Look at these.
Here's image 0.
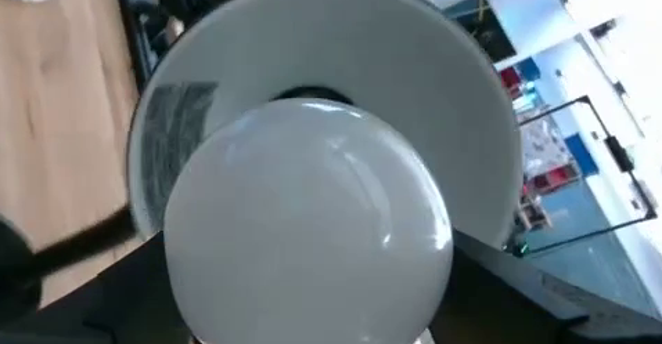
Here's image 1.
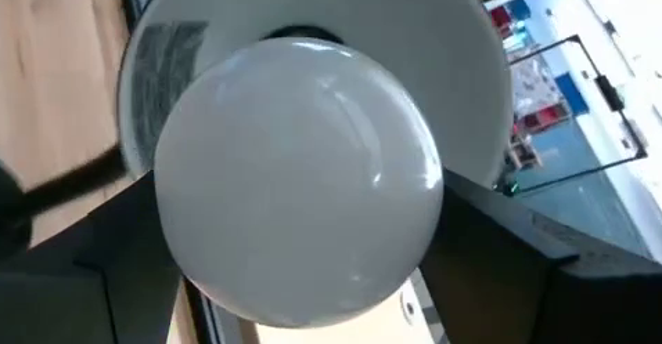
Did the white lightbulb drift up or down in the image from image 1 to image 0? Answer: down
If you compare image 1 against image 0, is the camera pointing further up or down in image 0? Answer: up
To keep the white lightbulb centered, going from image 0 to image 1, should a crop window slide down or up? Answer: up
